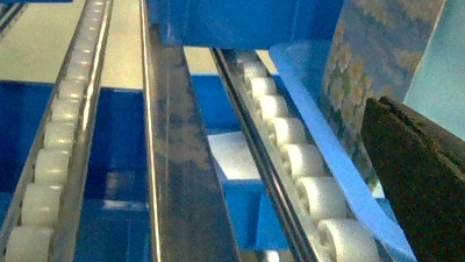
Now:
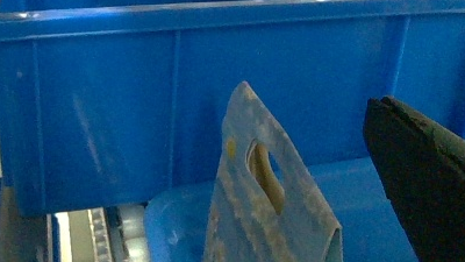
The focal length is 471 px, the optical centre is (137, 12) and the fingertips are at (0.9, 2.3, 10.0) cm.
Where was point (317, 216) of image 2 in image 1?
out of view
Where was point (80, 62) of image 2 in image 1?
out of view
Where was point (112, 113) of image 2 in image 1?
out of view
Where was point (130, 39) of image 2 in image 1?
out of view
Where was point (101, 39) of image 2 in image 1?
out of view
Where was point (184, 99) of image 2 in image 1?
out of view
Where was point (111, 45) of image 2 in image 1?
out of view
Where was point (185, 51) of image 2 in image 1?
out of view
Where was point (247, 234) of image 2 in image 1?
[376, 17]
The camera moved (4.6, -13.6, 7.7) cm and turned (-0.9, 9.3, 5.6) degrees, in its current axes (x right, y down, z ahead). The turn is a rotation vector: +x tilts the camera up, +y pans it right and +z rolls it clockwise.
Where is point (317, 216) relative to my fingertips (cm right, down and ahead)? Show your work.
In image 1: out of view, so can't triangulate
Estimated depth ≈ 18.4 cm
Right of the camera = (x - centre x) · depth / focal length = (317 - 137) · 18.4 / 471 = 7.0 cm
Down from the camera = (y - centre y) · depth / focal length = (216 - 12) · 18.4 / 471 = 8.0 cm
From the fingertips = (right, down, depth) - fingertips = (7.0, 8.0, 18.4) - (0.9, 2.3, 10.0) = (6.1, 5.7, 8.4) cm
Between the fingers? no
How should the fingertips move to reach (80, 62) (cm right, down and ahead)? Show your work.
In image 1: out of view, so can't triangulate
Estimated depth ≈ 32.6 cm
Right of the camera = (x - centre x) · depth / focal length = (80 - 137) · 32.6 / 471 = -3.9 cm
Down from the camera = (y - centre y) · depth / focal length = (62 - 12) · 32.6 / 471 = 3.5 cm
From the fingertips = (right, down, depth) - fingertips = (-3.9, 3.5, 32.6) - (0.9, 2.3, 10.0) = (-4.8, 1.2, 22.6) cm
Between the fingers? no
